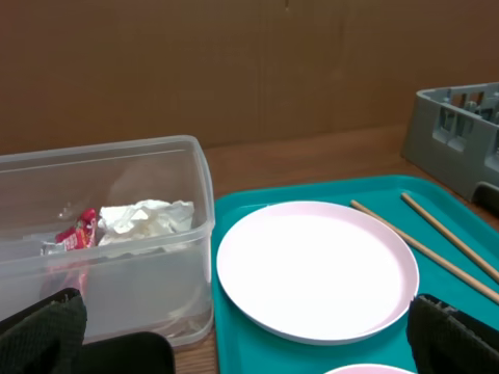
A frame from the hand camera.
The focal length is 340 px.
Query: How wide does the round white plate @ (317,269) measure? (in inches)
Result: Roughly 7.2 inches.
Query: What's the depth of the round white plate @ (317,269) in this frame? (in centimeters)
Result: The depth is 33.5 centimeters.
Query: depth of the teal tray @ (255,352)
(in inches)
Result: Around 10.4 inches.
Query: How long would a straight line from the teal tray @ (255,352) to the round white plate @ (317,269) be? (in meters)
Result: I get 0.106 meters.
